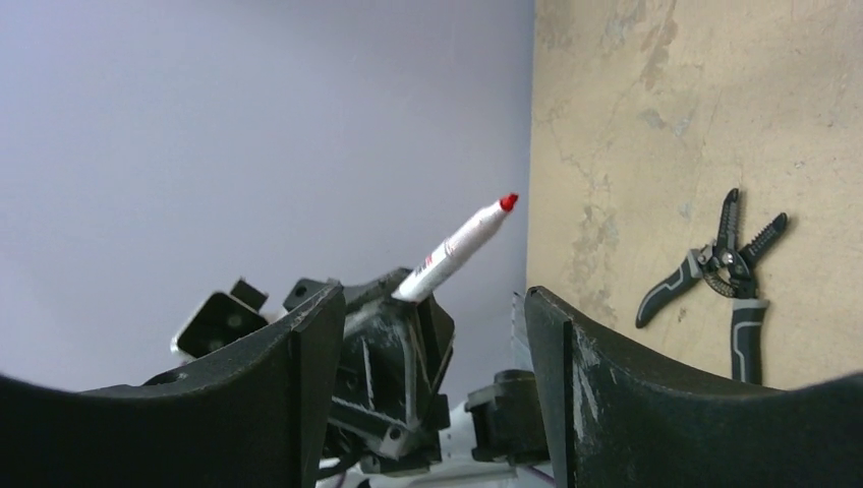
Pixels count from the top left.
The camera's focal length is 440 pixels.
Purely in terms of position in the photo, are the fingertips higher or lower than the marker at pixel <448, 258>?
Lower
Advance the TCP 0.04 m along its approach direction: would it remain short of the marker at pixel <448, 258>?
Nope
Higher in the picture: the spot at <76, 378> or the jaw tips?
The jaw tips
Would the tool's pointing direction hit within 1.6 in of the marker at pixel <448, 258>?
Yep
